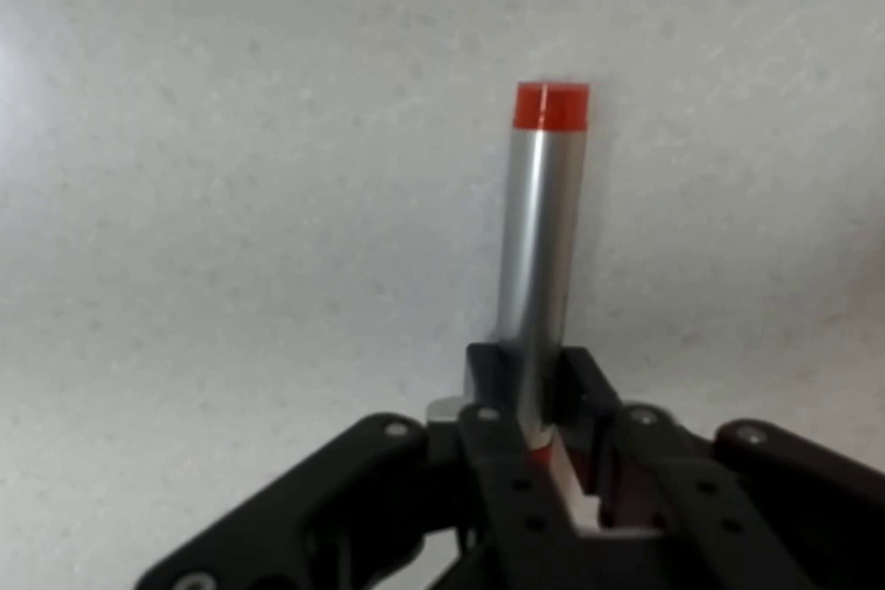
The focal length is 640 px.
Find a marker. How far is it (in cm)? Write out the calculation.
Position in the image: (543, 227)
Endpoints: (502, 259), (571, 266)
Size in pixels = √((571 - 502)² + (266 - 259)²) = 69 px
Real size ≈ 1.7 cm
Distance from the camera = focal length · real size / size in pixels = 640 · 1.7 / 69 = 15.8 cm
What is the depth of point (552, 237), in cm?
15.2
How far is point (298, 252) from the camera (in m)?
0.17
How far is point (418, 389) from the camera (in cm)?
18.0
